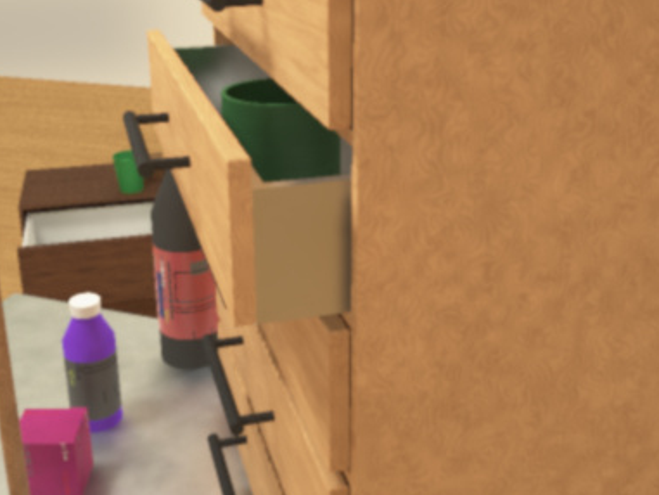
Tell which is farther away: the bottle near (92, 364) or the point at (654, 47).
a: the point at (654, 47)
b: the bottle near (92, 364)
=> b
Judge whether the box near (56, 452) lies more than 200 cm away from the camera.
a: No
b: Yes
=> a
nearer the camera? the point at (189, 492) or the point at (270, 331)
a: the point at (189, 492)
b: the point at (270, 331)
=> b
Let me know how far beyond the point at (428, 279) the point at (44, 333) sits along the viewing direction.
a: 210.8 cm
b: 383.9 cm
c: 115.8 cm
d: 63.6 cm
=> d
Could you estimate how far the point at (199, 263) is from the camera?
a: 206.0 cm
b: 914.6 cm
c: 434.1 cm
d: 97.8 cm
=> d
